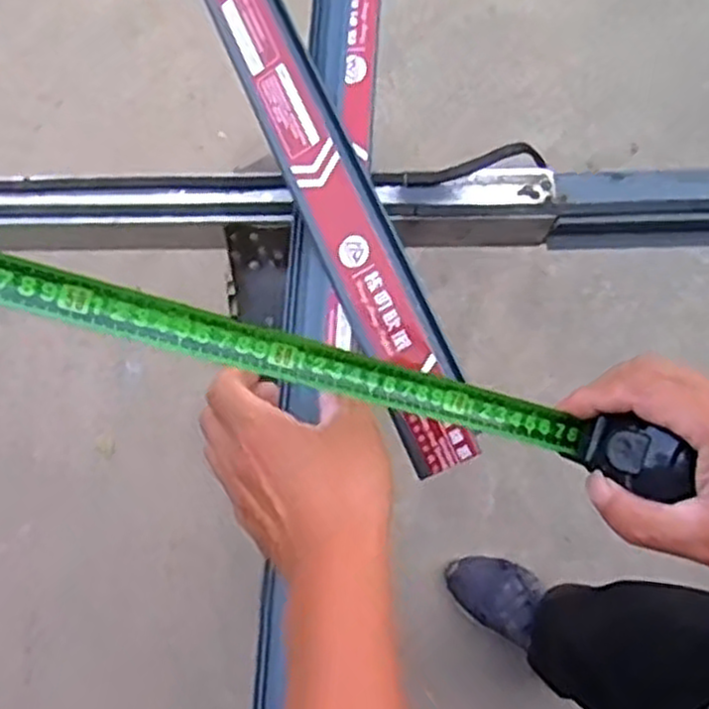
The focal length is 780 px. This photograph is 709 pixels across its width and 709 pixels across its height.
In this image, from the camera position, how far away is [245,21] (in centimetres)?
58.7

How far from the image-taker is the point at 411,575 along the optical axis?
4.437 ft

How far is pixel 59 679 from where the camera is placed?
4.205 ft

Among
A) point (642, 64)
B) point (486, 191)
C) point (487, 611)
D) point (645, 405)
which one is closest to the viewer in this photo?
point (645, 405)

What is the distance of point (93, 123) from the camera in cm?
150.5

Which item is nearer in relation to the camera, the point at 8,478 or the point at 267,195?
the point at 267,195

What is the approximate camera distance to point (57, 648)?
1287 millimetres

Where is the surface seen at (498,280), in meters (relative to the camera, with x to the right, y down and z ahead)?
(0.251, -0.133, 1.380)

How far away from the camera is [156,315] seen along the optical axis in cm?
35.0

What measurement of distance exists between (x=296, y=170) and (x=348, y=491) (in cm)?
26.0

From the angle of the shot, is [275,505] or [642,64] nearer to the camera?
[275,505]

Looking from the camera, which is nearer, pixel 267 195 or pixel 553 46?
pixel 267 195

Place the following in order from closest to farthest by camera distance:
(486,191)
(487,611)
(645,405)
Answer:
(645,405) < (486,191) < (487,611)

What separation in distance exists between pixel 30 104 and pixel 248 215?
1058mm

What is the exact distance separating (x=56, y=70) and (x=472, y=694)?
1363 mm

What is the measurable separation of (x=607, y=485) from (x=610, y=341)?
1037mm

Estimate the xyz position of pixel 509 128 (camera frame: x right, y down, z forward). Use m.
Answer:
(0.289, -0.426, 1.455)

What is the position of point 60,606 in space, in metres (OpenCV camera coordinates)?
(-0.486, 0.414, 1.300)

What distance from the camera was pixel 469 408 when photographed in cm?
42.1

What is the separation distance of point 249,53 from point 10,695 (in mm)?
1138

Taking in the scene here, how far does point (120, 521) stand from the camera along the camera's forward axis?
1328 mm

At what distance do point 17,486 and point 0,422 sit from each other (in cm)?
11.2

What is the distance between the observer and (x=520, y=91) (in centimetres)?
145.7
